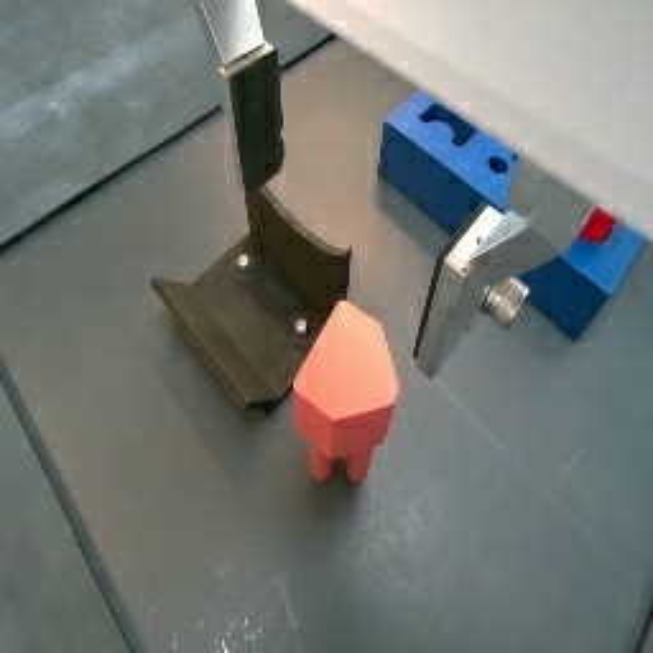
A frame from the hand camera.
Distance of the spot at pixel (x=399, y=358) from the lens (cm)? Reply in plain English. Roughly 33.2 centimetres.
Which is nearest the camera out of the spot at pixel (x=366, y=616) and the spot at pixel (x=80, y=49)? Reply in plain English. The nearer one is the spot at pixel (x=366, y=616).
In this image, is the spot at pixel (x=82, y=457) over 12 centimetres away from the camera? yes
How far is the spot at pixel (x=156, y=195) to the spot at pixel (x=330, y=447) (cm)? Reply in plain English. Roughly 30.6 centimetres.
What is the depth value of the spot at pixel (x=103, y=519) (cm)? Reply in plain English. The spot at pixel (x=103, y=519) sits about 27.5 centimetres away.
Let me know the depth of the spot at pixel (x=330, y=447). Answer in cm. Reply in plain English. Approximately 21.8 centimetres.
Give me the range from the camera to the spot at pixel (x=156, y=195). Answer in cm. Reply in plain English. Looks like 41.5 centimetres.
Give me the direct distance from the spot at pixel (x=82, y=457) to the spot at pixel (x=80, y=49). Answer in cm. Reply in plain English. Around 31.6 centimetres.
